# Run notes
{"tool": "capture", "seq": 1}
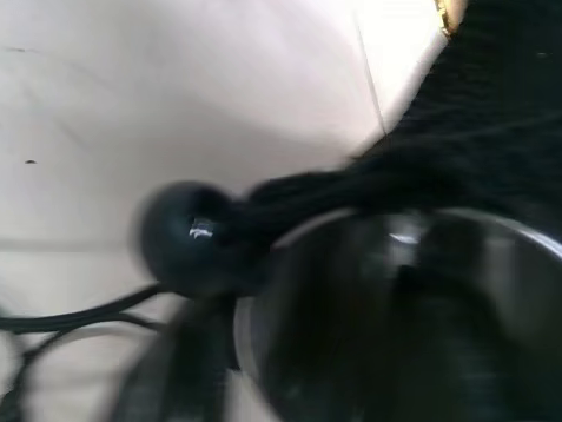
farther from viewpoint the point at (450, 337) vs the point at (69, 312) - the point at (69, 312)
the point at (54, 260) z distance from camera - 0.099 metres
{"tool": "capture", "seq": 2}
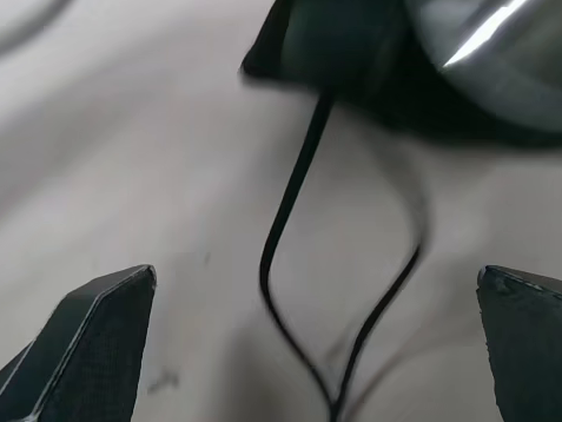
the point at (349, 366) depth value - 0.108 metres
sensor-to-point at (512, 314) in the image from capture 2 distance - 0.086 metres
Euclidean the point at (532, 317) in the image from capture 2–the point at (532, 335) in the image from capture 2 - 0.003 metres
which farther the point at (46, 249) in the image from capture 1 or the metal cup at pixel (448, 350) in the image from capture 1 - the point at (46, 249) in the image from capture 1
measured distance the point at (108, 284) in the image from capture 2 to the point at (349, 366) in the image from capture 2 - 0.059 metres
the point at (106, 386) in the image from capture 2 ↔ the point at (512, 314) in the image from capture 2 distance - 0.073 metres
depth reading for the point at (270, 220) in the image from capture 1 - 0.082 metres
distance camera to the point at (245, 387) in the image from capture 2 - 0.108 metres
